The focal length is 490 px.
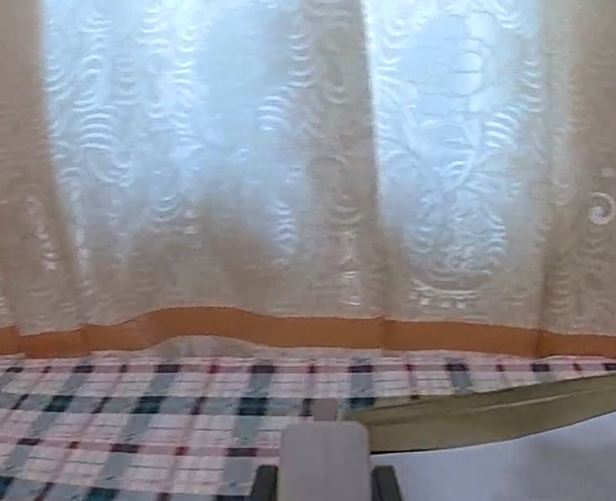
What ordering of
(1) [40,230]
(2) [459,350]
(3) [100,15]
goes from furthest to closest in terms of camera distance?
(2) [459,350], (1) [40,230], (3) [100,15]

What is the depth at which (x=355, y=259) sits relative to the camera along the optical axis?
0.41 meters

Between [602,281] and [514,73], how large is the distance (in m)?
0.21

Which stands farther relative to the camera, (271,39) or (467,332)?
(467,332)

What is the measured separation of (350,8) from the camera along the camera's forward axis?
33.1cm

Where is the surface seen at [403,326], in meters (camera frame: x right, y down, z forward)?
(0.087, 0.068, 0.434)

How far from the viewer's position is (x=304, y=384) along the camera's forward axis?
15.14 inches

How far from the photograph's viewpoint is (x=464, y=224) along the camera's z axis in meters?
0.39

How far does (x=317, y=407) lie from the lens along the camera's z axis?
35.4 centimetres

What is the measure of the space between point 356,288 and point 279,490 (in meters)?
0.33

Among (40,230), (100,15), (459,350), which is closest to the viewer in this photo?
(100,15)

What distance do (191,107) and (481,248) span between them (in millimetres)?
275

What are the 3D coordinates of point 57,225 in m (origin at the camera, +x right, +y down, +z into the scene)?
(-0.221, -0.032, 0.391)

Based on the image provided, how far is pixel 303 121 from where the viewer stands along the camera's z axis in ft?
1.19

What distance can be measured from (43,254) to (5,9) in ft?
0.76

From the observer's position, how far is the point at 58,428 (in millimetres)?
322

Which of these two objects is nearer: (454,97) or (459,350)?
(454,97)

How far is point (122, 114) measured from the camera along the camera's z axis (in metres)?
0.38

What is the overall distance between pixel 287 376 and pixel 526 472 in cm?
21.0

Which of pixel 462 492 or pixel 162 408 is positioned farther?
pixel 162 408

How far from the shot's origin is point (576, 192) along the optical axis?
0.38 m

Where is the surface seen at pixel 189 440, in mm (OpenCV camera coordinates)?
(-85, 130, 314)

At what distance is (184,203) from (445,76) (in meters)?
0.24
